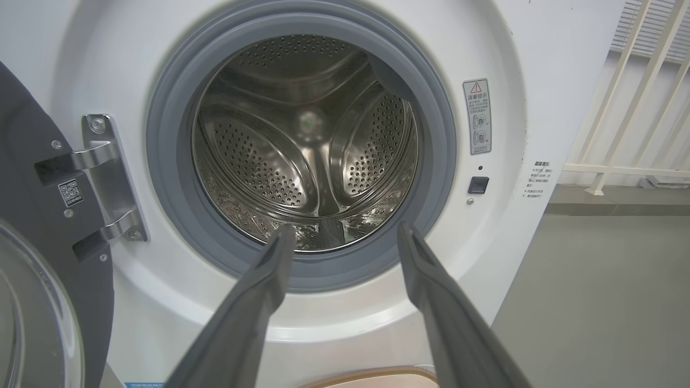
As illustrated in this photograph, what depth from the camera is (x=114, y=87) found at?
0.727ft

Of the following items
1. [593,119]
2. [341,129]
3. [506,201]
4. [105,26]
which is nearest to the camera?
[105,26]

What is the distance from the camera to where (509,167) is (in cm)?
30.1

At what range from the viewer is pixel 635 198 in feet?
4.239

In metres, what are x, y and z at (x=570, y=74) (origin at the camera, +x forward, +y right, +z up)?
(0.253, 0.225, 0.112)

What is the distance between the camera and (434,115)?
0.884 ft

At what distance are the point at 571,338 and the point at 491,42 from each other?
2.506 feet

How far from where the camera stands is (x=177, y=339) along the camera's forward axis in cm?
33.8

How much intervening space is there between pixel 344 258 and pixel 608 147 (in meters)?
1.658

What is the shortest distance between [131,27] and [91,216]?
166mm

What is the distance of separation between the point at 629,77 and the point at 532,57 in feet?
4.823

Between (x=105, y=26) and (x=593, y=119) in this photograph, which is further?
(x=593, y=119)

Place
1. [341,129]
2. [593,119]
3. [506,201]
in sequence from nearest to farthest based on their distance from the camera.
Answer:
[506,201] → [341,129] → [593,119]

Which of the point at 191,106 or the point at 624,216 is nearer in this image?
the point at 191,106

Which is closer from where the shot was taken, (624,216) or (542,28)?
(542,28)

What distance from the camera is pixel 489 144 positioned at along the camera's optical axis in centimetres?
29.4

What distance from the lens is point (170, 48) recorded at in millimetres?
215

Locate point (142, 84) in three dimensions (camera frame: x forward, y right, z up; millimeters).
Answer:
(224, -177, 90)

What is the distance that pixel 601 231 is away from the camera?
1086 millimetres

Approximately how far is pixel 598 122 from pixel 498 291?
1374 mm

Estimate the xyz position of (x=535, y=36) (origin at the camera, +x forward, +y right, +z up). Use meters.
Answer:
(0.233, 0.175, 0.138)

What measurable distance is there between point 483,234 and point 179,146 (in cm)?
36.7

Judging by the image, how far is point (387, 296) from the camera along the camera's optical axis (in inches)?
14.81
